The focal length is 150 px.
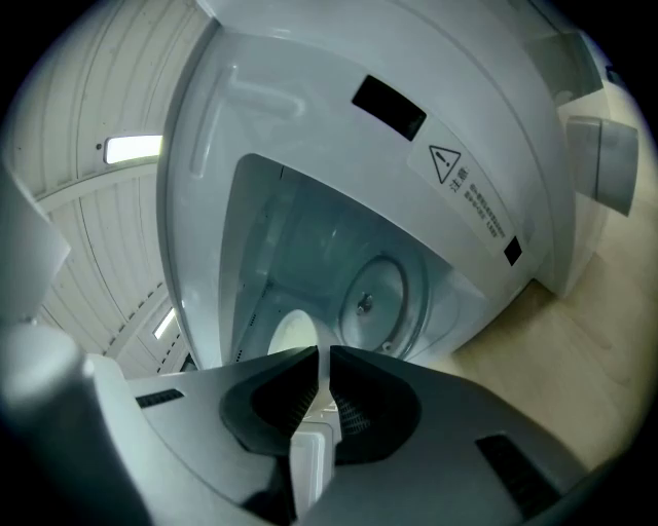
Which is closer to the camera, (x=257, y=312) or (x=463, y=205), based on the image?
(x=463, y=205)

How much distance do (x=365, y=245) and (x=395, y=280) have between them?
0.130 meters

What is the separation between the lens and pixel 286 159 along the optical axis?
0.152 ft

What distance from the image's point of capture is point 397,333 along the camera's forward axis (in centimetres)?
17.5

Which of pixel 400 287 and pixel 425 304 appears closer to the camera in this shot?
pixel 425 304

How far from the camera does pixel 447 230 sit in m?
0.059

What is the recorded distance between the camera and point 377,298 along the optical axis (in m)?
0.237

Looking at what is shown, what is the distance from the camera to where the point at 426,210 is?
0.179 feet

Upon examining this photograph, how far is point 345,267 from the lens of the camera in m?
0.364

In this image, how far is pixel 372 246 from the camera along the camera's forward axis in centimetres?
30.1

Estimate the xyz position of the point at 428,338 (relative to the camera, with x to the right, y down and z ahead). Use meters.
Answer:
(0.105, 0.070, 0.136)

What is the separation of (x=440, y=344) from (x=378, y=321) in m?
0.098

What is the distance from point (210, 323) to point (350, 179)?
12.0 centimetres

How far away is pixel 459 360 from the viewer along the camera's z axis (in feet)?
0.409

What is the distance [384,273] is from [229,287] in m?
0.220

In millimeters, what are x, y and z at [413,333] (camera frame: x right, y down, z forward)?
(97, 70, 153)

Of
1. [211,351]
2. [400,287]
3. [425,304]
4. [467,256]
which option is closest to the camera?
[467,256]

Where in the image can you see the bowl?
(290, 335)
